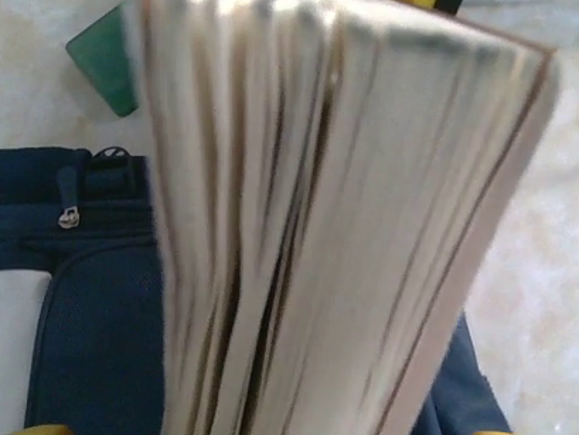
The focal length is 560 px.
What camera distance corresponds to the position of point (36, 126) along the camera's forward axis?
42.6 cm

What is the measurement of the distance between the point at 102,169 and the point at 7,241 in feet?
0.234

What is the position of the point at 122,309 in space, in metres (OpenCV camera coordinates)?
(-0.090, 0.050, 0.294)

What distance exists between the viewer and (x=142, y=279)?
0.300 metres

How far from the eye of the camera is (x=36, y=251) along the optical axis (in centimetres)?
32.7

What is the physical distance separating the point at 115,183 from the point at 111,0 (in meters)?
0.208

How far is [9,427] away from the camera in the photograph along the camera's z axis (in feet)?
0.927

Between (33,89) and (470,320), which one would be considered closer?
(470,320)

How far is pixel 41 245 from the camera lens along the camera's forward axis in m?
0.329

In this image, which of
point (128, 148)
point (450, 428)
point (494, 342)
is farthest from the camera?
point (128, 148)

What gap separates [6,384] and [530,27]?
1.307ft

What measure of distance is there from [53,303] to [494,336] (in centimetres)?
24.9

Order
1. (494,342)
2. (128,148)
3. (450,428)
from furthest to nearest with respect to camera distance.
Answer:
1. (128,148)
2. (494,342)
3. (450,428)

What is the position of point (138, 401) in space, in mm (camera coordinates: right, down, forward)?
(-77, 93, 273)

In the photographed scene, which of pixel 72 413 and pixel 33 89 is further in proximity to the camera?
pixel 33 89

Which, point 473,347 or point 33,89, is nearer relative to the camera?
point 473,347

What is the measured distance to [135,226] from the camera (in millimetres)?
327

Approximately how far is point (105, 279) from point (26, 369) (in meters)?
0.066

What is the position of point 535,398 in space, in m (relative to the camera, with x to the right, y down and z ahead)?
(0.132, 0.097, 0.296)

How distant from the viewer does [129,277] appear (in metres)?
0.302

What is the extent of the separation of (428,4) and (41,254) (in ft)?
0.888

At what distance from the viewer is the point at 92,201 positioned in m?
0.337

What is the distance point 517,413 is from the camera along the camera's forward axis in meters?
0.295
